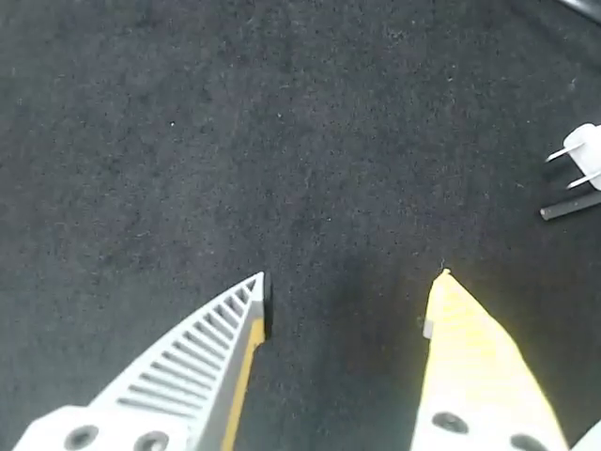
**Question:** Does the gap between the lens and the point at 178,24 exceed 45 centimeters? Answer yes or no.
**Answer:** No

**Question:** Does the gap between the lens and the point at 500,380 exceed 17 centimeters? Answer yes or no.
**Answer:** No

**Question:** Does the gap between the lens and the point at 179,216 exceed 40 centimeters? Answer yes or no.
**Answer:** No

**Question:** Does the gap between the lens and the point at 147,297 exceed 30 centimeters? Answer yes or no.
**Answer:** No

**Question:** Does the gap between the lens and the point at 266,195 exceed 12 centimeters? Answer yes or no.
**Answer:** Yes

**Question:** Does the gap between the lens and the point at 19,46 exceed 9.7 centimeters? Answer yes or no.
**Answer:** Yes

